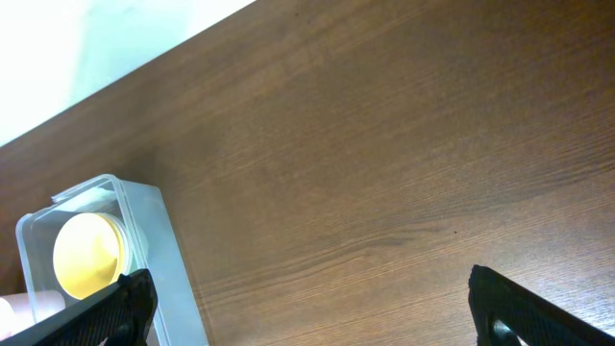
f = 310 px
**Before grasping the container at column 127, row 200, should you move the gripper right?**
No.

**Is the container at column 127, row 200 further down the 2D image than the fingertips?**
No.

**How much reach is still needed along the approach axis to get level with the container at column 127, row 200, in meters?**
0.282

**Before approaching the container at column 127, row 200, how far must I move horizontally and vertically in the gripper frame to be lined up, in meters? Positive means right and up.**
(-0.236, -0.133)

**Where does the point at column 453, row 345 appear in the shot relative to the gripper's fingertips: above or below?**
Below.

